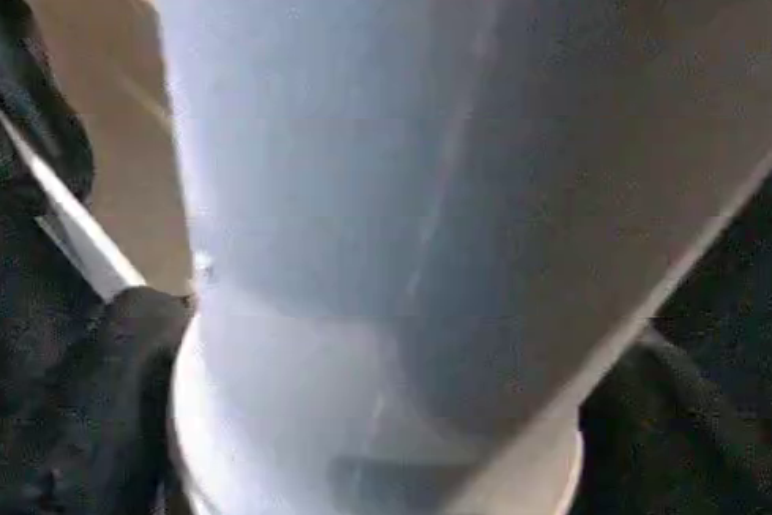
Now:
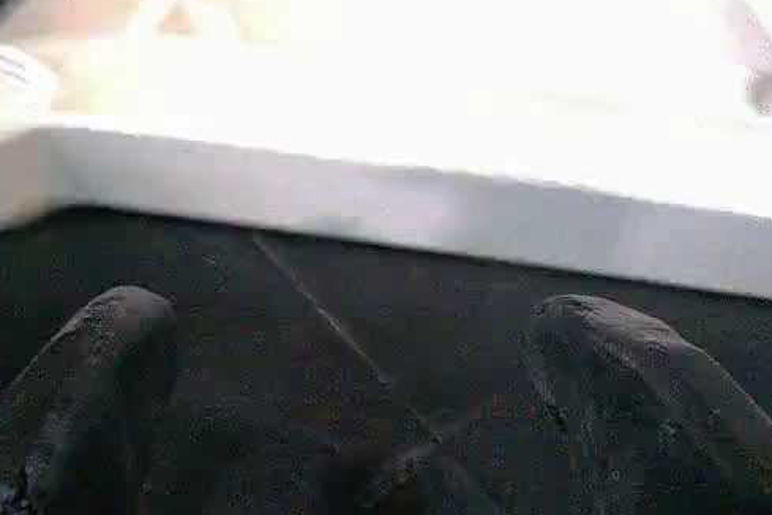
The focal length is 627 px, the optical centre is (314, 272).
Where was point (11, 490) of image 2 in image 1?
on the gripper
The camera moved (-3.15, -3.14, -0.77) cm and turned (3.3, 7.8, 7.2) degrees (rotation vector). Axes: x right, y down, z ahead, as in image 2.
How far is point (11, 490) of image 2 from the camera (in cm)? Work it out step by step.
Same point in image 1: it moves with the camera, so can't triangulate
Depth by eye ≈ 5.8 cm
